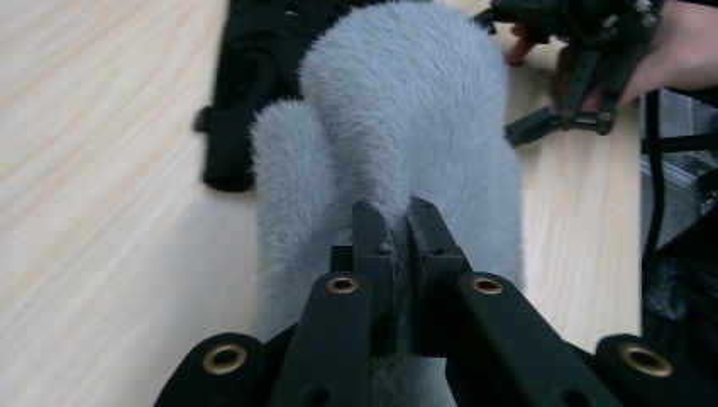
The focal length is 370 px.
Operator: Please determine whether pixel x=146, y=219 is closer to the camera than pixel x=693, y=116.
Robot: yes
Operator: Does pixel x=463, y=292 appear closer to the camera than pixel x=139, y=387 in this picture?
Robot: yes
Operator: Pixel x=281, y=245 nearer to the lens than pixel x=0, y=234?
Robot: yes
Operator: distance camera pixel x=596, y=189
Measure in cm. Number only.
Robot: 28.3
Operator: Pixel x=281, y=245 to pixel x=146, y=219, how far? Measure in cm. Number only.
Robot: 11.8
